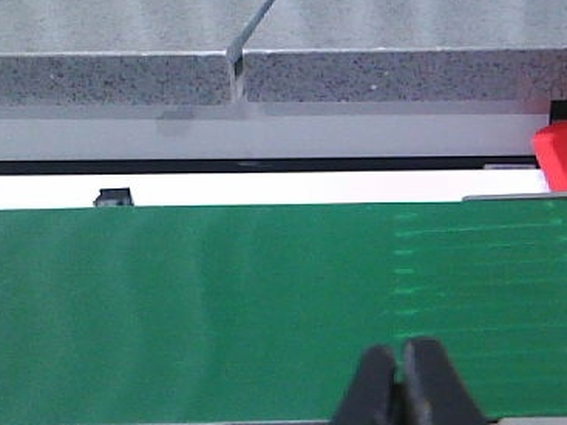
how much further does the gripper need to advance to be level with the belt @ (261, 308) ~175 millimeters
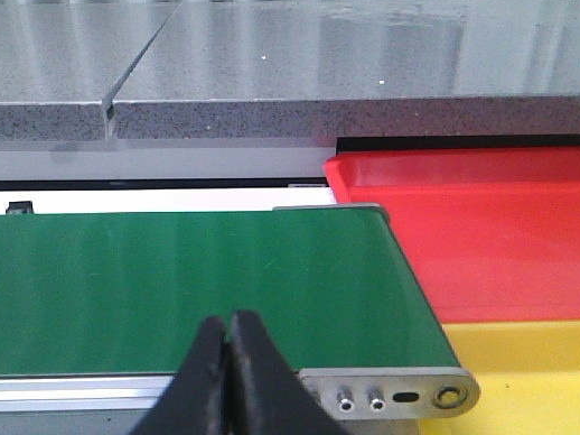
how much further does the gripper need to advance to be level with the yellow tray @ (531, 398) ~165 millimeters
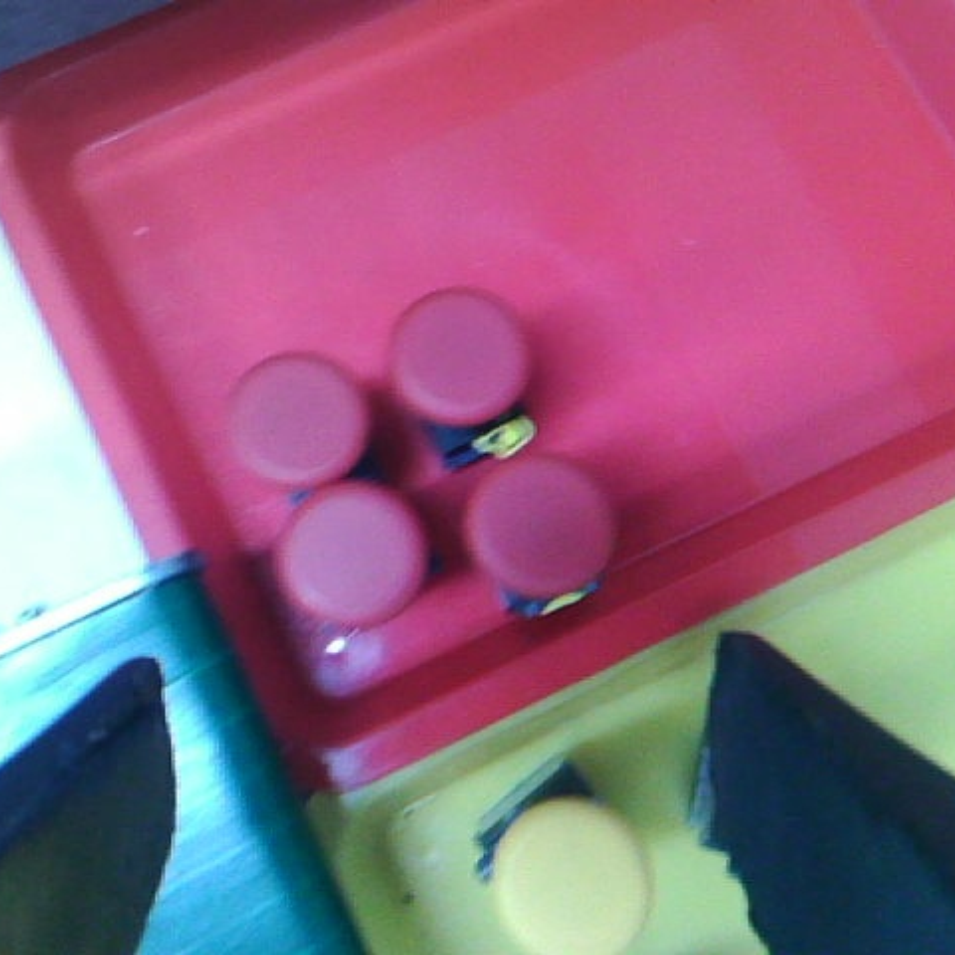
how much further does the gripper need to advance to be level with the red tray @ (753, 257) ~243 millimeters
